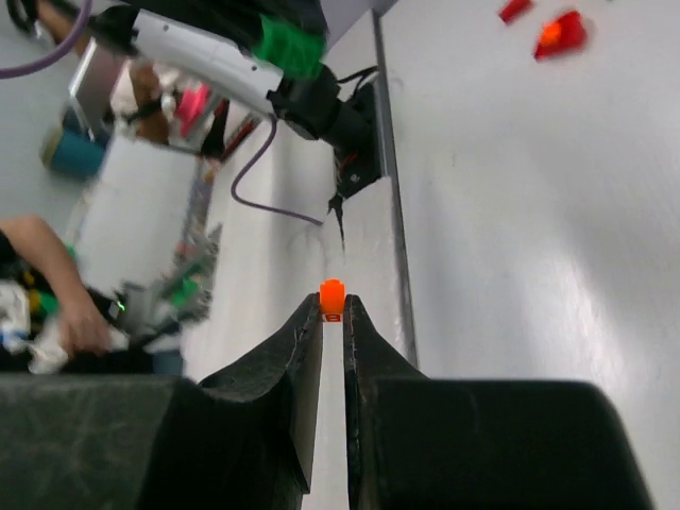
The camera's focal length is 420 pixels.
**i need the depth for pixel 27,130
A. 233.2 cm B. 568.2 cm C. 887.0 cm D. 364.0 cm**
A. 233.2 cm

**Work out how far pixel 147,325 is from the camera's viewpoint.
A. 100.3 cm B. 49.2 cm**
A. 100.3 cm

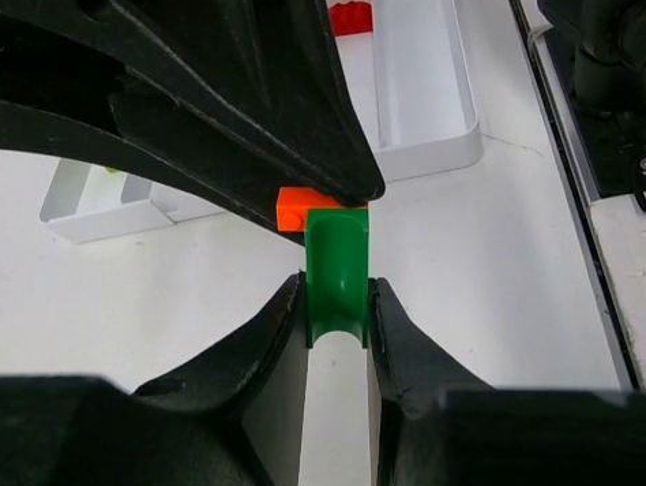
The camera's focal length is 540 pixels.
**i need the depth for pixel 104,307
A. 51.4 cm B. 10.7 cm C. 23.4 cm**
A. 51.4 cm

**Work out how far pixel 575,234 is from the camera's viewpoint.
A. 158.9 cm B. 99.5 cm C. 62.3 cm D. 39.0 cm**
D. 39.0 cm

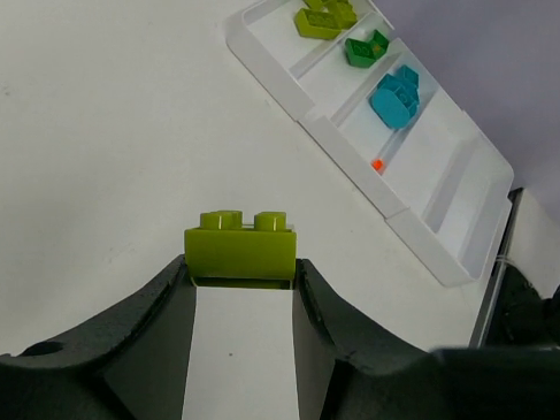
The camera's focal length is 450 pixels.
**i need the depth for pixel 499,176
A. 74.3 cm B. 154.3 cm**
A. 74.3 cm

**Work out how far pixel 45,353 is from the camera's viewpoint.
A. 6.9 cm B. 4.0 cm**
A. 6.9 cm

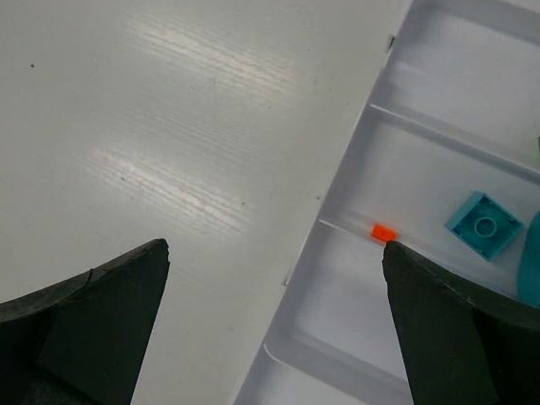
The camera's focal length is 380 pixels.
**i need the depth for pixel 150,194
A. 31.2 cm B. 60.5 cm**
A. 31.2 cm

**Work out how far pixel 277,253 is from the camera's viewpoint.
A. 17.1 cm B. 29.1 cm C. 84.6 cm D. 49.6 cm**
B. 29.1 cm

